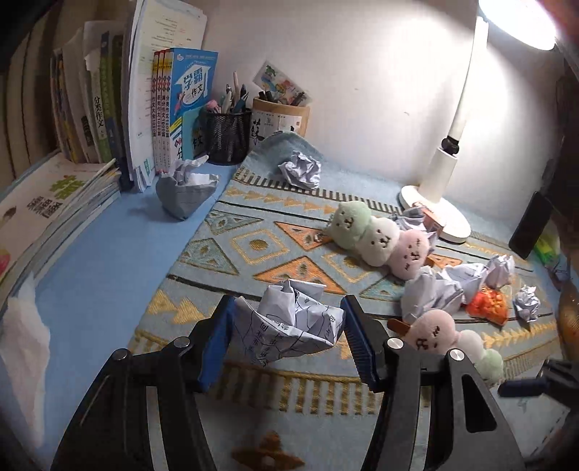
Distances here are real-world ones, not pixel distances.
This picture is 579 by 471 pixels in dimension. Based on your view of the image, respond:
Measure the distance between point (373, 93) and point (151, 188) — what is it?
0.40 meters

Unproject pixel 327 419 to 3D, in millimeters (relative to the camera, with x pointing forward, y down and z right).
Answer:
(110, 117, 27)

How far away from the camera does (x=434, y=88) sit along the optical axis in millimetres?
272

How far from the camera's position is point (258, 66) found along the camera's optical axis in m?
0.30

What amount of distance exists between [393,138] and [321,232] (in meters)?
0.27

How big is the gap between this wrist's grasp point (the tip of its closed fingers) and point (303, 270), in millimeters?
79

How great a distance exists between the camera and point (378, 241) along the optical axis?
20.7 cm

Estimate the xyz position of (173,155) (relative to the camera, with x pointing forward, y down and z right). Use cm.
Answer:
(29.7, -13.4, -17.7)

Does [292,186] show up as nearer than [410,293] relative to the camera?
No

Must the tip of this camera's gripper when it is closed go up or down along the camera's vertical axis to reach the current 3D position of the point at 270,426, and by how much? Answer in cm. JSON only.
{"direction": "down", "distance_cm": 8.1}

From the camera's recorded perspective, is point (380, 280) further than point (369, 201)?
No

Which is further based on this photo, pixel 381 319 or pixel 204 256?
pixel 204 256

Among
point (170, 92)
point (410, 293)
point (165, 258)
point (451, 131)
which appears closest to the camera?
point (410, 293)

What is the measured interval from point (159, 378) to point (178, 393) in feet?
0.03

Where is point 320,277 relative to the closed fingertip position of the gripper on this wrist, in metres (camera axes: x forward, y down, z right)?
(0.074, -0.001, 0.032)

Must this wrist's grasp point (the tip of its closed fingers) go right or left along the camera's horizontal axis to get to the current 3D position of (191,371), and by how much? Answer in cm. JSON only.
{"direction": "left", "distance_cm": 3.3}

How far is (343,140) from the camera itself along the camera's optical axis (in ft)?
1.23

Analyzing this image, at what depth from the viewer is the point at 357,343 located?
8.6 cm

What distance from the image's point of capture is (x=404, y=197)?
33.3 cm

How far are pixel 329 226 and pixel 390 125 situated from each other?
0.27 metres

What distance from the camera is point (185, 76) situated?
23.6cm

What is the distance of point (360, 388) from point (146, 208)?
30.3 centimetres

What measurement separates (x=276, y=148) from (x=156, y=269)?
241 millimetres

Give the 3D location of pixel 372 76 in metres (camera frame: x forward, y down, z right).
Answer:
(0.290, -0.290, 0.151)

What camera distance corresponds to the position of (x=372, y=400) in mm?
121

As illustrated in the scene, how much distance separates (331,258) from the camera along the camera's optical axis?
0.737ft

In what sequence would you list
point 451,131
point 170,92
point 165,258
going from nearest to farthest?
point 165,258
point 170,92
point 451,131
